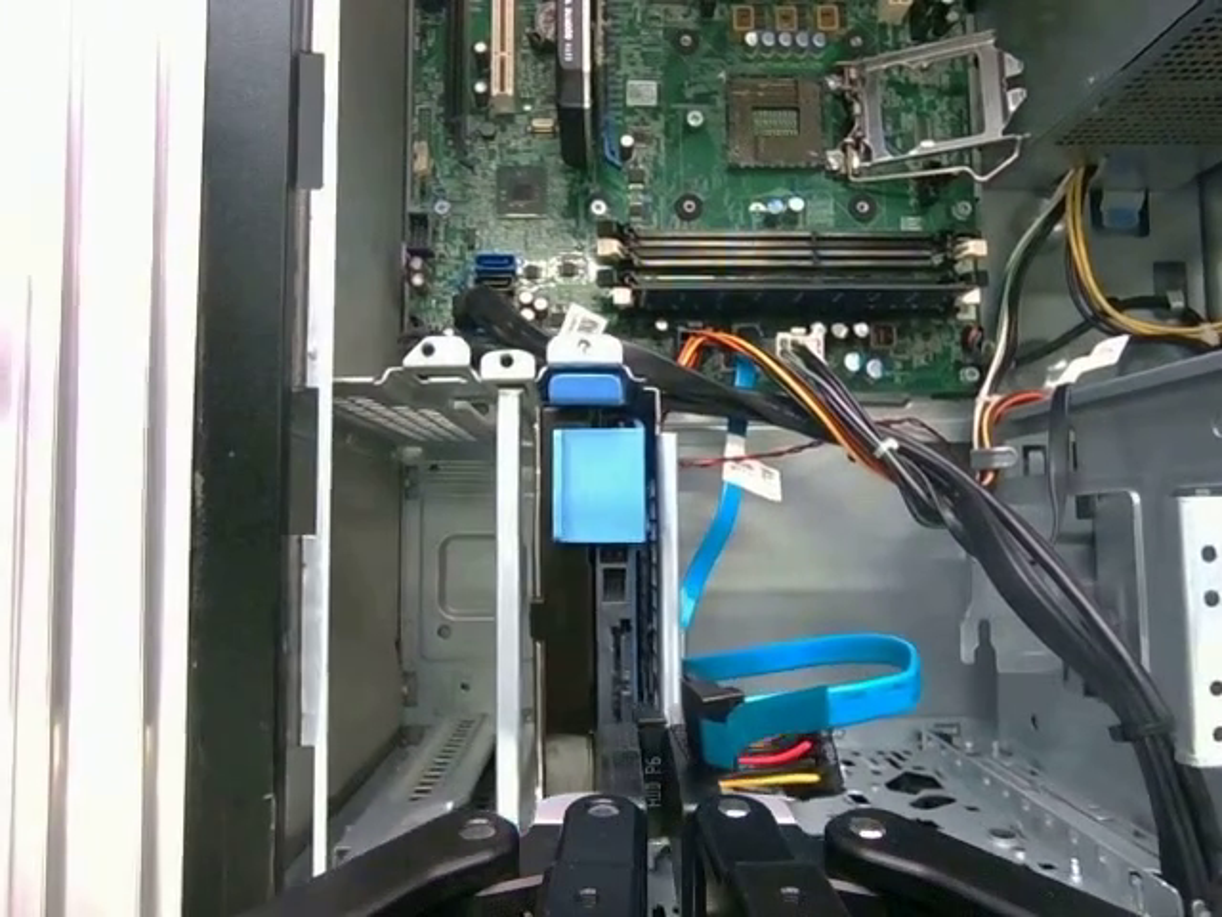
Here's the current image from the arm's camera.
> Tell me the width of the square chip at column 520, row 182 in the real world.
The estimated width of the square chip at column 520, row 182 is 2.0 cm.
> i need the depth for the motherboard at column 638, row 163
Along the camera's viewing axis, the motherboard at column 638, row 163 is 32.5 cm out.
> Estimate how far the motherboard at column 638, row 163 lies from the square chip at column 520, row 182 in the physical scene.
The segment joining the square chip at column 520, row 182 and the motherboard at column 638, row 163 has a length of 5.2 cm.
